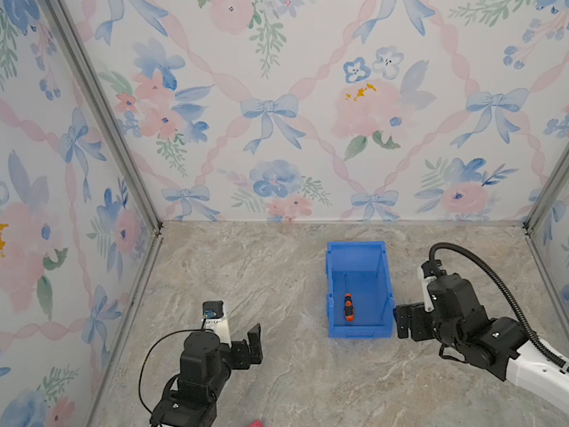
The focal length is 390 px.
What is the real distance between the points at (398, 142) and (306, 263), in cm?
41.3
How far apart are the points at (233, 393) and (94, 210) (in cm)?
55.6
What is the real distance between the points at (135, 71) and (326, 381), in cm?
83.1
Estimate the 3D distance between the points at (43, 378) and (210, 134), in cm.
66.7
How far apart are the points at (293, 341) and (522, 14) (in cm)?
87.2
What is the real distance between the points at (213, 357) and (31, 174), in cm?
48.6
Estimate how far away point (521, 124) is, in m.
1.003
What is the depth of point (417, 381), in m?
0.914
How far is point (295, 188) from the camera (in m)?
1.167
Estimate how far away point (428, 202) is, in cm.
121.0
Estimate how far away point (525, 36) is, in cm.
84.7
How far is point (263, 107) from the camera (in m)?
0.976
